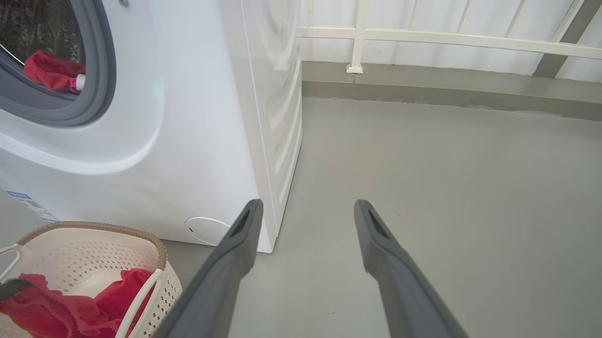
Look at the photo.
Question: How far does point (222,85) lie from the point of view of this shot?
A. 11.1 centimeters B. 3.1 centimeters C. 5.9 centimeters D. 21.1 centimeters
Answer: D

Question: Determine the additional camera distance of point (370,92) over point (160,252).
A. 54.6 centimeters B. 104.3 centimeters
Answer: A

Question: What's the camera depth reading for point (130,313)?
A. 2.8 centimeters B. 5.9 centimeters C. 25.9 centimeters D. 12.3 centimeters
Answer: C

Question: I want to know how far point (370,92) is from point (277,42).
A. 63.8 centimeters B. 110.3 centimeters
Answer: A

